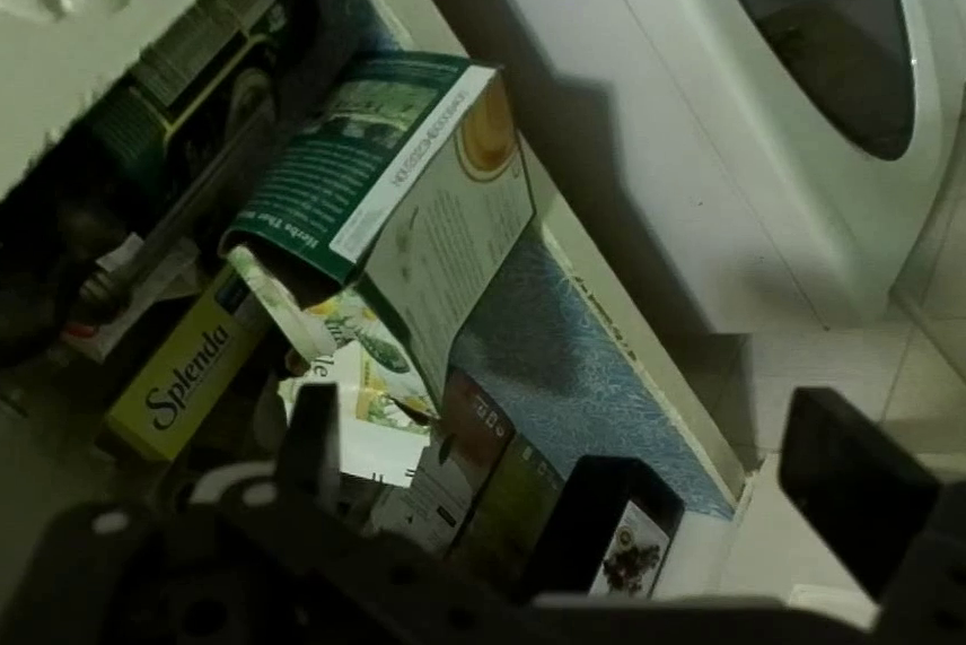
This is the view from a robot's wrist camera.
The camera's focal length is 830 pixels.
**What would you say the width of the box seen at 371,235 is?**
About 96 millimeters.

